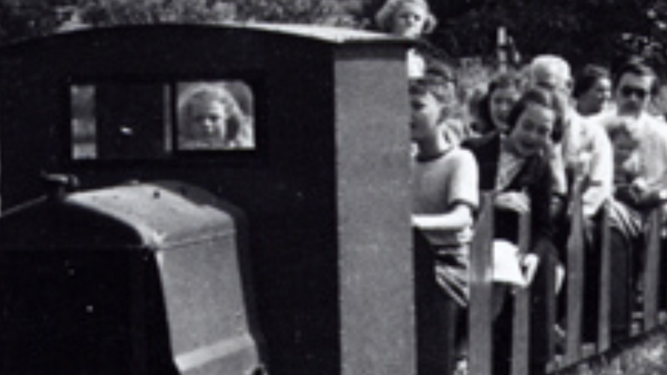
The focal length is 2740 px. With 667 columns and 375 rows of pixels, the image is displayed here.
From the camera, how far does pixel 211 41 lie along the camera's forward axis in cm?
897

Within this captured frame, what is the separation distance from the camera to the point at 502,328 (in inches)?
458

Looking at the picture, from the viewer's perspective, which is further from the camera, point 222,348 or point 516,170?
point 516,170

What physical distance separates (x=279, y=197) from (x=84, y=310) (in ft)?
3.12

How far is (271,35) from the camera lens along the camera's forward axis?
351 inches

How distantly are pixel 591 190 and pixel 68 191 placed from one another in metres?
5.19

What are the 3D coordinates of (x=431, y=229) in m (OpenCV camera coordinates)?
(0.37, 0.16, 10.46)

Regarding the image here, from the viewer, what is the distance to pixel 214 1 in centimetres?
6213

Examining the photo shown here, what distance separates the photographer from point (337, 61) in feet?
29.4

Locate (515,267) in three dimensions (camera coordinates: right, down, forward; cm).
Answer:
(77, 34, 1166)

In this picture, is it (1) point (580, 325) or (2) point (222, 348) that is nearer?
(2) point (222, 348)

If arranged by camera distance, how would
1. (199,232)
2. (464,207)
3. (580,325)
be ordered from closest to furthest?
(199,232)
(464,207)
(580,325)

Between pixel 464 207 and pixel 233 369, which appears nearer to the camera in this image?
pixel 233 369

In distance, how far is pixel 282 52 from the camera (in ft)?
29.4

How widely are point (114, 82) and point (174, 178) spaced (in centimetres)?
38

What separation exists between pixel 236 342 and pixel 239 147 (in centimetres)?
69

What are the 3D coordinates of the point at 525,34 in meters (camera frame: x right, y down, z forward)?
(4.63, -3.69, 66.25)

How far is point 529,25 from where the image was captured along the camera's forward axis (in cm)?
6626

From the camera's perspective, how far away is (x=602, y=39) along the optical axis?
2605 inches

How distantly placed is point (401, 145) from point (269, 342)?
39.5 inches

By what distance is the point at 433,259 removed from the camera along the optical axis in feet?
33.9

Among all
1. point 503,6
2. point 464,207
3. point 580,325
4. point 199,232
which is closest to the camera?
point 199,232

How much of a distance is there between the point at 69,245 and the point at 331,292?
3.61 ft
